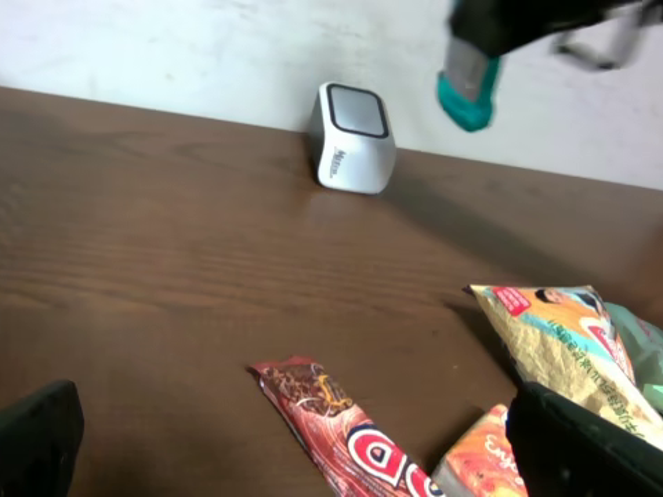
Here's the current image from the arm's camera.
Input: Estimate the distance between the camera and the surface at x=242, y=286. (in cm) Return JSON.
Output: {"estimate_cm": 35.0}
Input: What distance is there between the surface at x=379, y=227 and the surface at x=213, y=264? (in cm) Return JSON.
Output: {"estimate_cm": 19.6}
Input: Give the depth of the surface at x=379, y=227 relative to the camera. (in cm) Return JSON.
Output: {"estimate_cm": 48.5}
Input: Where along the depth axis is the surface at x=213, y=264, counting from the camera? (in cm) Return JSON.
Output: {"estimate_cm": 35.9}
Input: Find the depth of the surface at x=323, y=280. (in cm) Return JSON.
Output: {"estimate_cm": 38.7}
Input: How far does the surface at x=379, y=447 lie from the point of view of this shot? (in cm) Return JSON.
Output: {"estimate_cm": 24.4}
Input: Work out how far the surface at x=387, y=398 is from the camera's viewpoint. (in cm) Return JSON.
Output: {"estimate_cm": 30.9}
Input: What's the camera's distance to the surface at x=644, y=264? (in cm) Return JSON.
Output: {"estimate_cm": 61.3}
